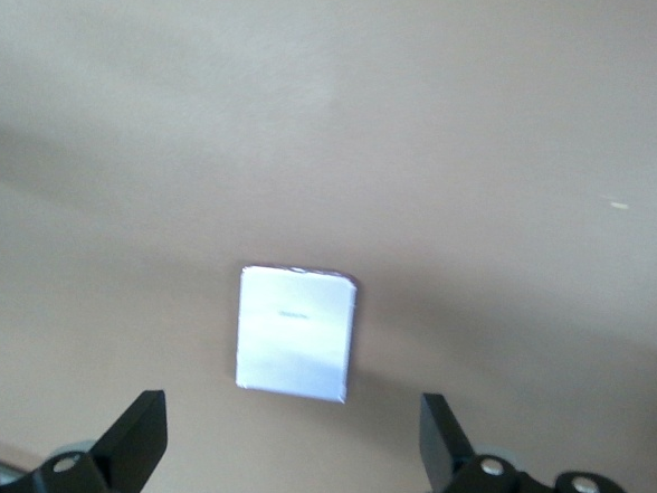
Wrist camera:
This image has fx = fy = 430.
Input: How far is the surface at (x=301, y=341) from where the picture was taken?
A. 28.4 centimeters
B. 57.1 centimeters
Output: A
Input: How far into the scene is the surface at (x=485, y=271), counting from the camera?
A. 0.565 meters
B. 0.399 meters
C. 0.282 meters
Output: C
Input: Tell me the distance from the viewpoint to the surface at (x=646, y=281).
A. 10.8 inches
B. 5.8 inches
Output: A
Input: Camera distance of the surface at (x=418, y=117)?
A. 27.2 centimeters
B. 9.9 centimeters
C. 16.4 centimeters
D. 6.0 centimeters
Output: A
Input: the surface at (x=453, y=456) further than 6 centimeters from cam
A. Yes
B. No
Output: A
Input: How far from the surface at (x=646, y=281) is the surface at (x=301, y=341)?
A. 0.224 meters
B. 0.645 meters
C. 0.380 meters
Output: A
